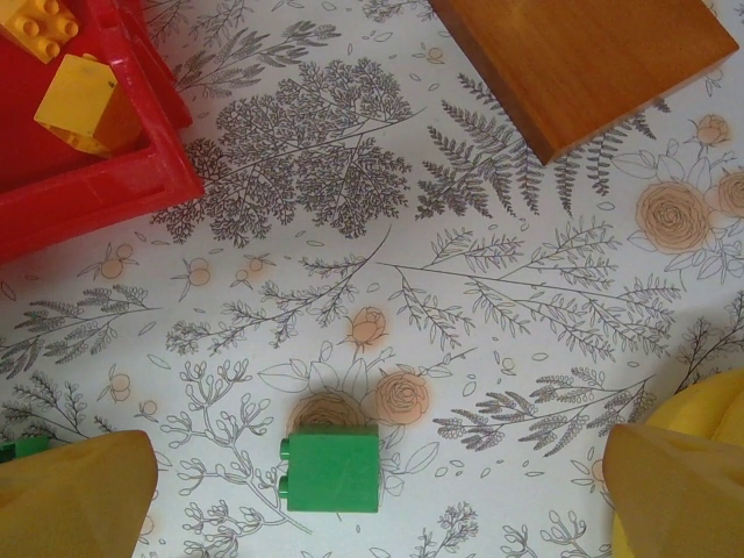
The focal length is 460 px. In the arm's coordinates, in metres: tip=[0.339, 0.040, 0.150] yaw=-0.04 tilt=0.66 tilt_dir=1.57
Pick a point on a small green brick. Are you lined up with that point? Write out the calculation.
Small green brick: at (334, 459)
Spot straight below the gripper: (386, 411)
Gap right in the image ≈ -0.022 m
Gap up in the image ≈ -0.018 m
Image right, in the arm's axes = (cos(yaw), sin(yaw)) = (cos(-0.04), sin(-0.04)) = (0.999, -0.040)
Image up, in the arm's axes = (-sin(yaw), cos(yaw)) = (0.040, 0.999)
Move = gap right × image right + gap up × image up = -0.022 × (0.999, -0.040) + (-0.018) × (0.040, 0.999) = (-0.023, -0.017) m
New position = tip + move = (0.339, 0.040) + (-0.023, -0.017) = (0.316, 0.023) m
Length of the move = √((-0.023)² + (-0.017)²) = 0.029 m
Lined up (within 0.02 m)? 0.029 ≥ 0.02, so no
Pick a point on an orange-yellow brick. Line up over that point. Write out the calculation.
Orange-yellow brick: at (40, 26)
Spot straight below the gripper: (386, 411)
Gap right in the image ≈ -0.184 m
Gap up in the image ≈ 0.205 m
Image right, in the arm's axes = (cos(yaw), sin(yaw)) = (cos(-0.04), sin(-0.04)) = (0.999, -0.040)
Image up, in the arm's axes = (-sin(yaw), cos(yaw)) = (0.040, 0.999)
Move = gap right × image right + gap up × image up = -0.184 × (0.999, -0.040) + 0.205 × (0.040, 0.999) = (-0.176, 0.212) m
New position = tip + move = (0.339, 0.040) + (-0.176, 0.212) = (0.163, 0.252) m
Length of the move = √((-0.176)² + 0.212²) = 0.276 m
Lined up already (within 0.02 m)? 0.276 ≥ 0.02, so no
